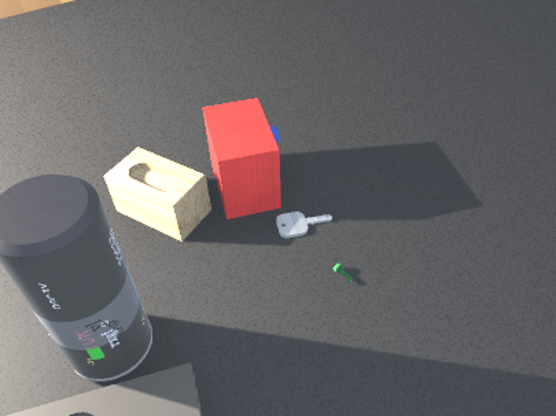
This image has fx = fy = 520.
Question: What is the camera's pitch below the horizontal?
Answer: 47°.

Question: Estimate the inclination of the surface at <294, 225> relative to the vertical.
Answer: 89°.

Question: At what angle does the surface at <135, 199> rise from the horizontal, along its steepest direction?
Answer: 90°.

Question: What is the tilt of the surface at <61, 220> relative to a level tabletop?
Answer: 0°.

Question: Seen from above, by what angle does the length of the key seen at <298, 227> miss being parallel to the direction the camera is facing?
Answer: 80°.

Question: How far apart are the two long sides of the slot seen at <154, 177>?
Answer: 0.019 m.

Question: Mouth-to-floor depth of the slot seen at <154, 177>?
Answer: 0.006 m.

